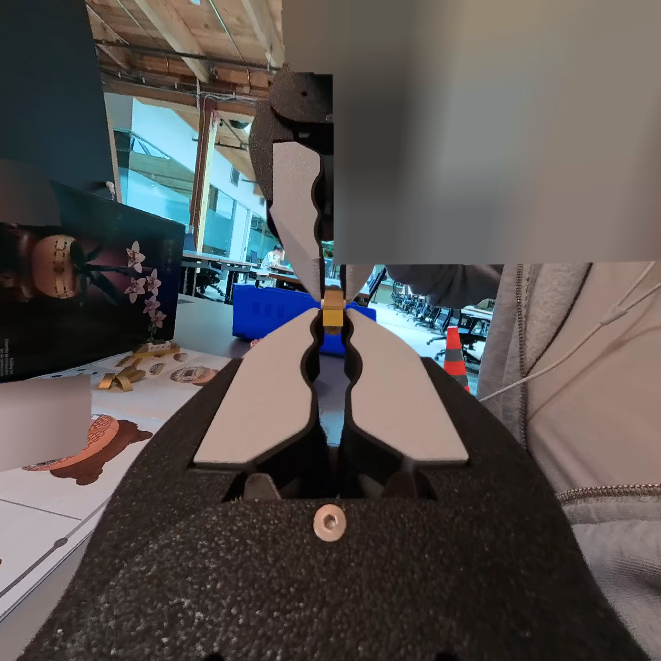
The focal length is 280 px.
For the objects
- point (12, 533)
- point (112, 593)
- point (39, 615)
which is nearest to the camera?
point (112, 593)

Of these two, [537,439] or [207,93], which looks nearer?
[537,439]

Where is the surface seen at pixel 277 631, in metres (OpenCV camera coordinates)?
(-0.007, 0.042, 0.039)

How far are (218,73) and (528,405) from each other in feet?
18.612

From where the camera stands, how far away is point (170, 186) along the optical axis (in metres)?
4.992

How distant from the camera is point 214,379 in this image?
0.285 ft

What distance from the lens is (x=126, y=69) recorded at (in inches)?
157.39

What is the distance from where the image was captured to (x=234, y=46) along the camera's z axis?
3.590 metres

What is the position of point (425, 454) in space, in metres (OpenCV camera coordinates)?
(0.022, 0.029, 0.064)

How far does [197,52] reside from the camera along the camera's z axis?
3.721m

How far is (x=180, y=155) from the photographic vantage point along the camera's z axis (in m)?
4.972

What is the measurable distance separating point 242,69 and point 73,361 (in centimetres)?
532.8

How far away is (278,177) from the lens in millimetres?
149

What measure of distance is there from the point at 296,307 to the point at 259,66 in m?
4.288

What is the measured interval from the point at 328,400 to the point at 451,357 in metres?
1.099

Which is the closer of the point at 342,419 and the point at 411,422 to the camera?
the point at 411,422

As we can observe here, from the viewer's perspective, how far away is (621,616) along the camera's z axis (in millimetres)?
114
